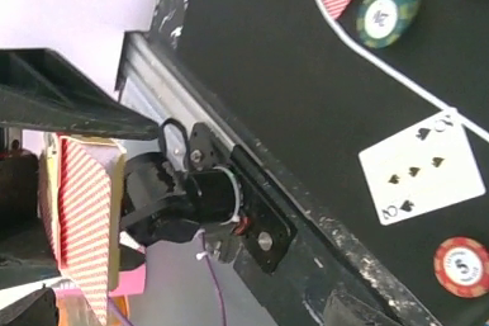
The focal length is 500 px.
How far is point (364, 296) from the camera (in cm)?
44.3
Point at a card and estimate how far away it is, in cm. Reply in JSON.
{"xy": [422, 171], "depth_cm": 36.6}
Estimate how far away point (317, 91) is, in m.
0.44
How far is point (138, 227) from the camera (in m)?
0.48
